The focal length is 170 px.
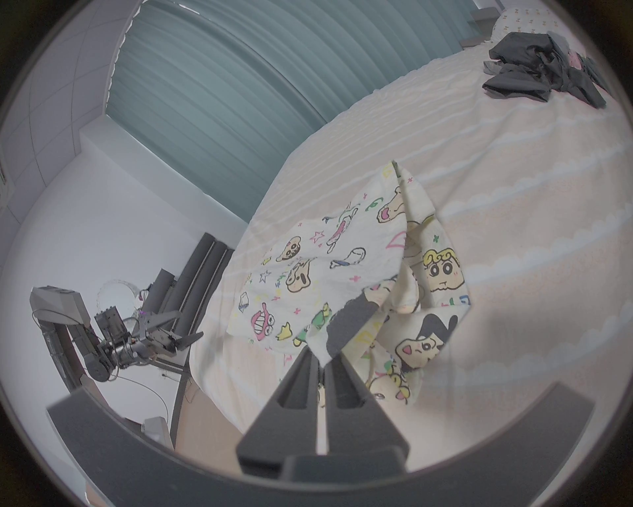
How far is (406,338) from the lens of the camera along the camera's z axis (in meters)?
0.109

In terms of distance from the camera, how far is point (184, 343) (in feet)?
0.910

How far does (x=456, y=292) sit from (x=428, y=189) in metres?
0.142

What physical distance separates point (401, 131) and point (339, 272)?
1.200 feet

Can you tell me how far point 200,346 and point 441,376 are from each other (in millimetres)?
560

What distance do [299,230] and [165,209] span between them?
7.250ft

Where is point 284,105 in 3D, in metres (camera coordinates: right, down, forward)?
(-0.255, -1.219, 1.115)

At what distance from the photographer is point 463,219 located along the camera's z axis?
0.134m

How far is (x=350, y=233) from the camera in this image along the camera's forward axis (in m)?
0.169

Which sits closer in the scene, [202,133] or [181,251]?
[202,133]

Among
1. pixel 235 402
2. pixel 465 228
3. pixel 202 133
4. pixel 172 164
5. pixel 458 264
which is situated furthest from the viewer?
pixel 172 164

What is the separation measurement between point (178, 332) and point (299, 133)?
2208mm

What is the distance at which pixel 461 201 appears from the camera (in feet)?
0.471

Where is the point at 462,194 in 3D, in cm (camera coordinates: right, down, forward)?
(16.1, -6.4, 14.5)

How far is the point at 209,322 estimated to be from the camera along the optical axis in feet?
1.489

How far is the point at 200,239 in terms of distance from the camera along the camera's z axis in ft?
6.107

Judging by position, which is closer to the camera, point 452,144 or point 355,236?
point 355,236

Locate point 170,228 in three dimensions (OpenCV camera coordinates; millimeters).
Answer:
(-1705, -296, 1611)

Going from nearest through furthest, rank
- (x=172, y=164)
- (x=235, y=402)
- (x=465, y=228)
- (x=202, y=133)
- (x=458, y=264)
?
(x=458, y=264)
(x=465, y=228)
(x=235, y=402)
(x=202, y=133)
(x=172, y=164)

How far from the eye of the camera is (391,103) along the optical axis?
445 millimetres

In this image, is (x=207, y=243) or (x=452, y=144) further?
(x=207, y=243)

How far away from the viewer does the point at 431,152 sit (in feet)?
0.688

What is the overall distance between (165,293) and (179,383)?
3.397ft
